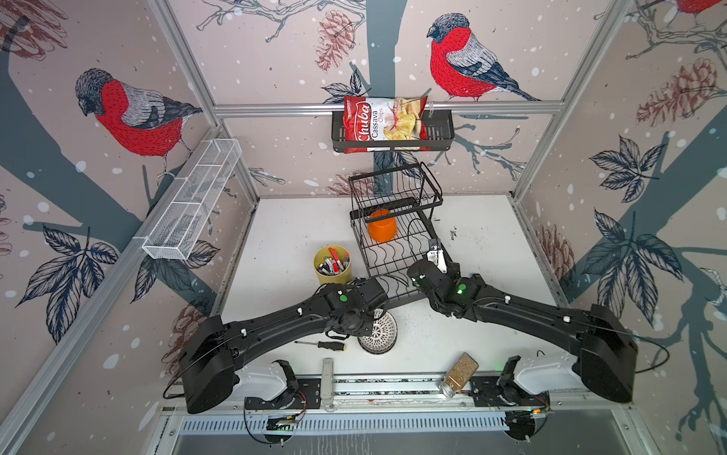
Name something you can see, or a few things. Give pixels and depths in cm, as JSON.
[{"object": "yellow black handled screwdriver", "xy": [335, 345], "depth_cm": 81.6}]
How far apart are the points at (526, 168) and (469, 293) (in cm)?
82.1
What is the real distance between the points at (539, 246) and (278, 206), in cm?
111.7
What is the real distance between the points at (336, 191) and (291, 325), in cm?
84.3
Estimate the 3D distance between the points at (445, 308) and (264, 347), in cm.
36.1
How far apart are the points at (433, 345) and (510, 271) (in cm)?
40.1
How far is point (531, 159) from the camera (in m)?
1.124
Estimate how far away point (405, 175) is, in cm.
121.1
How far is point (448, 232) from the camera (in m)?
1.104
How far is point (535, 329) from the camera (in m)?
0.484
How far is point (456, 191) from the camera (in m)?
1.279
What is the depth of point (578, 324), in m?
0.449
